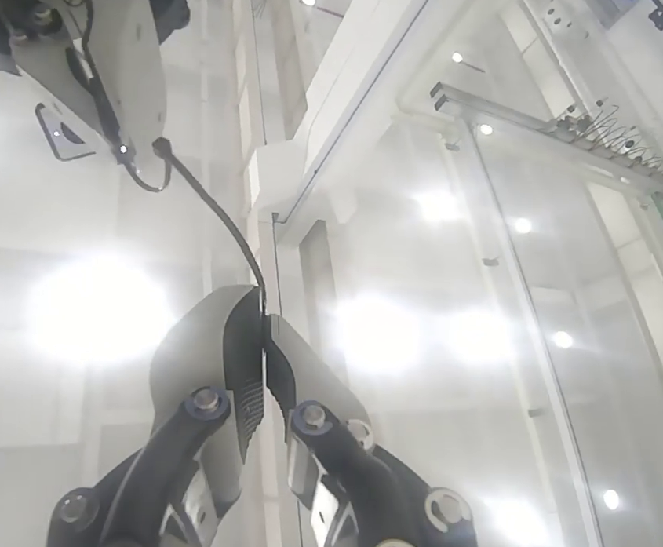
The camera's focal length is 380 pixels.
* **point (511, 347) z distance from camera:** 4.2 m
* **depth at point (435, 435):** 4.1 m
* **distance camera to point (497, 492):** 3.7 m
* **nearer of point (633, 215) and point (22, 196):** Point (22, 196)
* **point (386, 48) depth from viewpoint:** 4.3 m
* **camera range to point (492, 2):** 4.0 m
